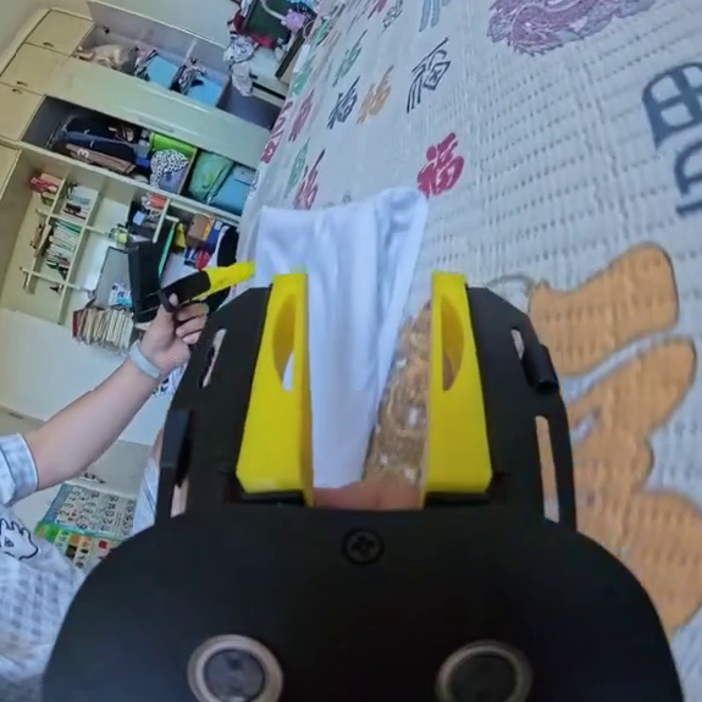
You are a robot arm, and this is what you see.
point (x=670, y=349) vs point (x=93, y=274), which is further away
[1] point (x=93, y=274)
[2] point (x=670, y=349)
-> 1
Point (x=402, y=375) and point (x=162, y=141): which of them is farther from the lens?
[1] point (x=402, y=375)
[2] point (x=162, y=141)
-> 2
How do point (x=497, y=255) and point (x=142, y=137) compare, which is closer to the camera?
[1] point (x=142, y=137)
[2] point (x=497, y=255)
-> 2
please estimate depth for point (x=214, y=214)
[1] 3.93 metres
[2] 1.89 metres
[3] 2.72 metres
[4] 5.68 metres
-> 3
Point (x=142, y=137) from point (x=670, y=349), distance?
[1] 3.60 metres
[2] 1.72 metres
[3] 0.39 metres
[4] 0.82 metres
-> 1
